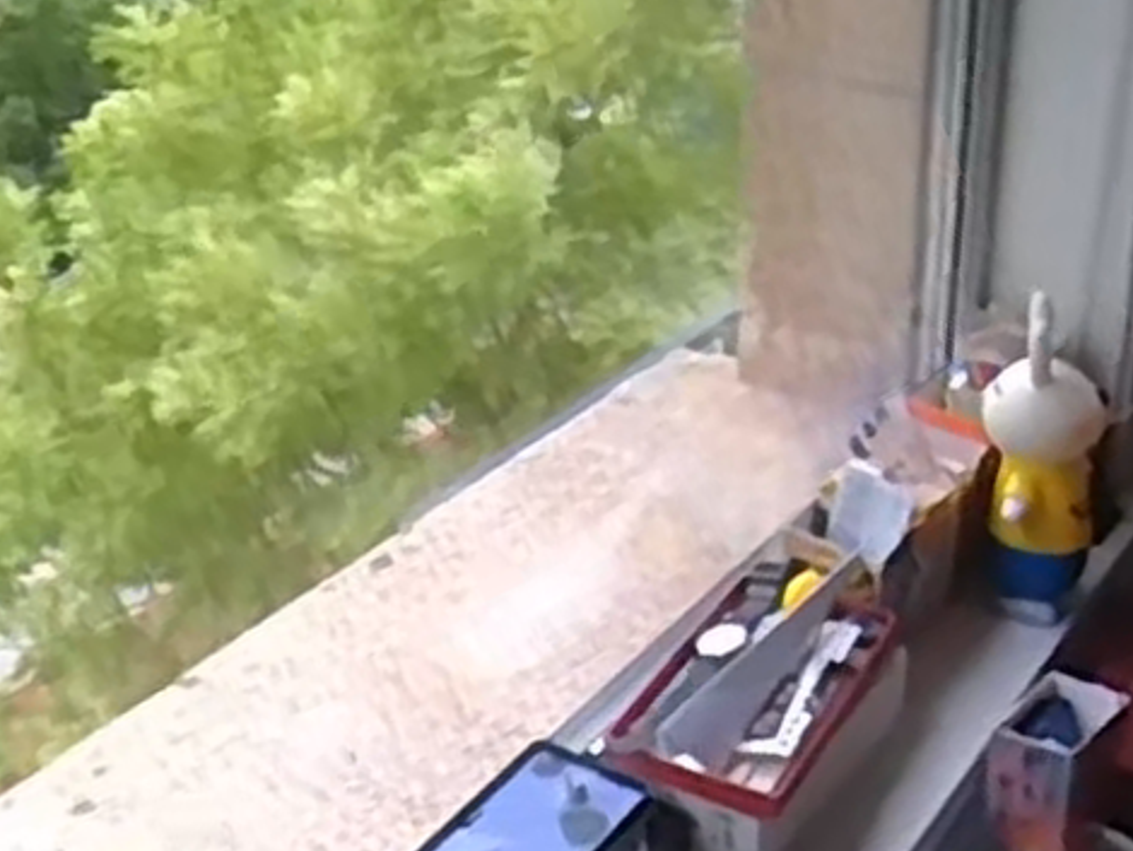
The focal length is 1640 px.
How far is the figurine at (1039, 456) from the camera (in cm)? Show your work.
Edge pixels: (1045, 294), (1045, 624)
Real size: about 22.1 cm
Size in pixels = 624 - 294 = 330 px
Distance from the camera = focal length * real size / size in pixels = 1640 * 22.1 / 330 = 109.8 cm
